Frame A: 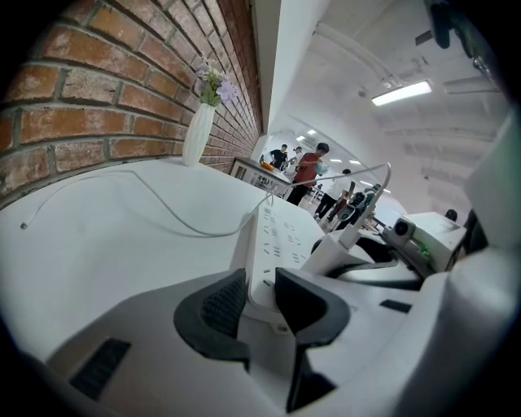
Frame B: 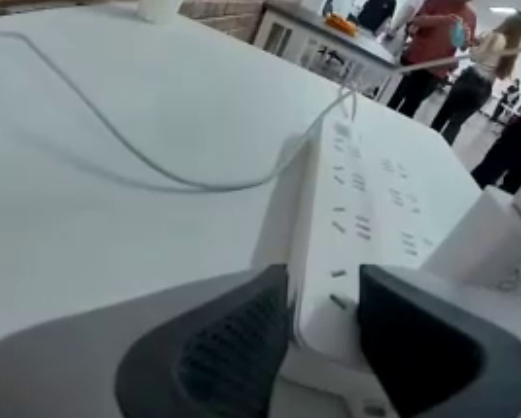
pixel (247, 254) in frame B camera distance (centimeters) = 16.8
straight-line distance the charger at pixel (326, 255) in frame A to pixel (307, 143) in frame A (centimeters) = 441.2
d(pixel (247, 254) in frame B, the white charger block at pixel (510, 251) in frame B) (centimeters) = 12.6
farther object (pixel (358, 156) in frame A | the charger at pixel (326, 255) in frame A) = pixel (358, 156) in frame A
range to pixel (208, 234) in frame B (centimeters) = 16.9
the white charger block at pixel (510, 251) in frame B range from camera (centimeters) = 9.0
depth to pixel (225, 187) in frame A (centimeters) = 36.4
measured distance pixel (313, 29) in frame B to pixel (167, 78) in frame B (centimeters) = 125.5
